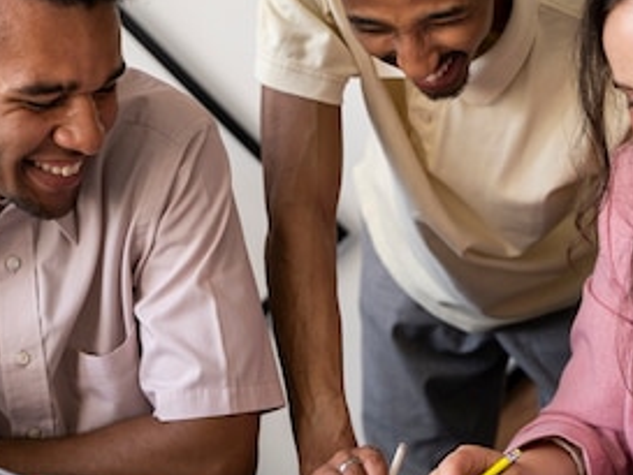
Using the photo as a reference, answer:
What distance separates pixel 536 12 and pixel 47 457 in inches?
31.1

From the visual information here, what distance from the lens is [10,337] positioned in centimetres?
195

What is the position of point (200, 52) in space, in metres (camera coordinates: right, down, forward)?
(-0.19, -0.31, 3.07)

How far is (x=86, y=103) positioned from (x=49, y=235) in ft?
0.61

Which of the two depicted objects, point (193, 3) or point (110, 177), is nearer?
point (110, 177)

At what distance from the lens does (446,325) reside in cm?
259

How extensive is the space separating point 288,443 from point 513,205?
107 cm

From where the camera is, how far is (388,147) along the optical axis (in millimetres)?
2276

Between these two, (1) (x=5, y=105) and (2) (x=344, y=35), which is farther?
(2) (x=344, y=35)

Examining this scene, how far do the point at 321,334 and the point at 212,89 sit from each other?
1.02 metres

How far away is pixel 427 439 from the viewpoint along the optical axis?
2.67 m

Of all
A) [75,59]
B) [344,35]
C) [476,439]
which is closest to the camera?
[75,59]

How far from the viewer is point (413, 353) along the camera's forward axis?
263cm

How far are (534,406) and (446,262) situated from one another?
2.35 ft

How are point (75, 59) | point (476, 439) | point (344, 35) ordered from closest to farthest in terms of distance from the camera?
point (75, 59), point (344, 35), point (476, 439)

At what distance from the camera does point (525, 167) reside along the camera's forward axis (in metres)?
2.26

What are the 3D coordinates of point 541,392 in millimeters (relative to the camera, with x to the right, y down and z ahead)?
(312, 216, 2553)

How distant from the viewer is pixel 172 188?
196 cm

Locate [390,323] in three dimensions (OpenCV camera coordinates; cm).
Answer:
(11, 12, 262)

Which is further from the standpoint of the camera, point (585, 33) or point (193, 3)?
point (193, 3)

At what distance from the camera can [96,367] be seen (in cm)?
197

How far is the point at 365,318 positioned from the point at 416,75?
2.54 feet

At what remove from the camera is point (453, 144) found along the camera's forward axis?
2.27 meters
